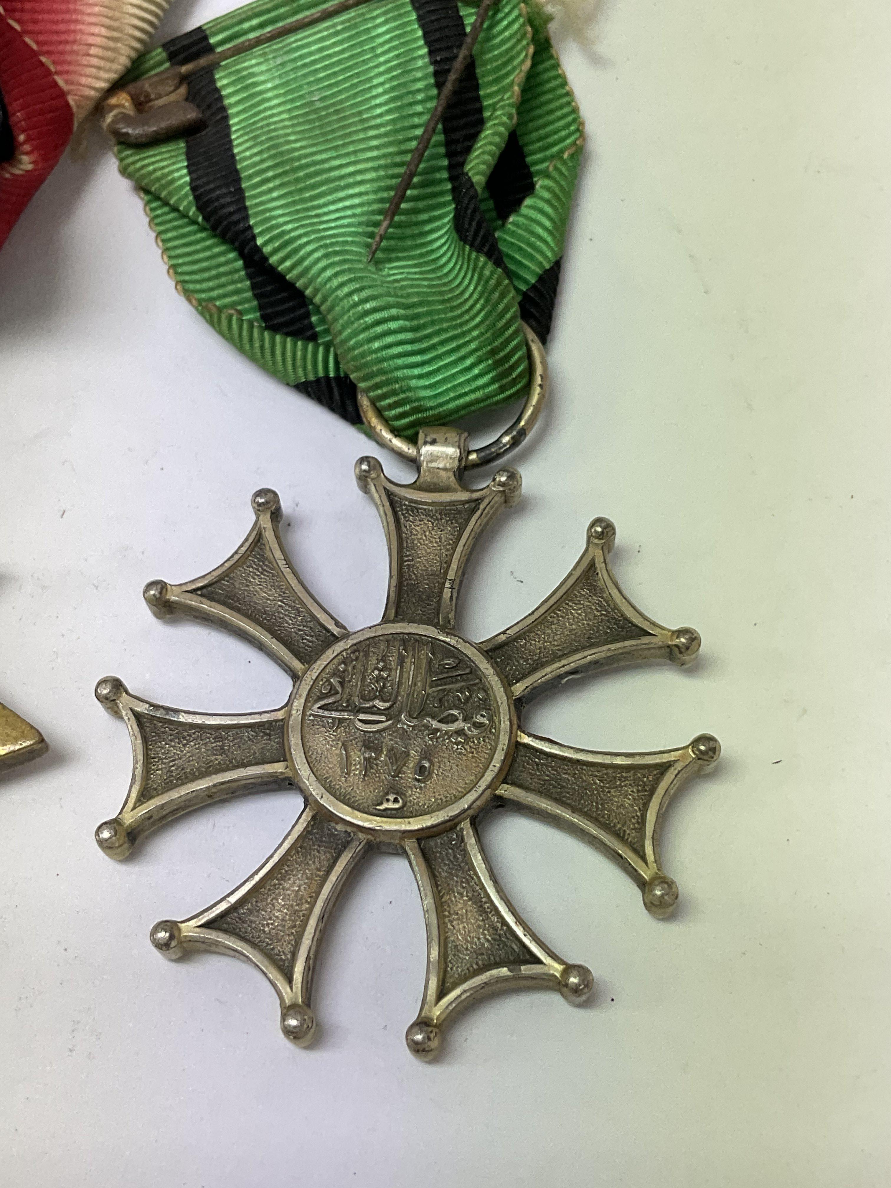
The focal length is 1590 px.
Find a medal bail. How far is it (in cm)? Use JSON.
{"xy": [485, 450], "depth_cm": 11.3}
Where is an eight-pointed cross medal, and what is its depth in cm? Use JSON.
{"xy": [400, 743], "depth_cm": 10.2}
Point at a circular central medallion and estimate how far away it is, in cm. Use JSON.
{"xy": [399, 729], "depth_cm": 10.2}
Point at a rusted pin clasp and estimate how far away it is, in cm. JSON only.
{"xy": [151, 109], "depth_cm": 12.4}
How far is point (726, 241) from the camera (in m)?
0.121
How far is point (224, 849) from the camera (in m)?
0.102
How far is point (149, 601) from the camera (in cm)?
10.7
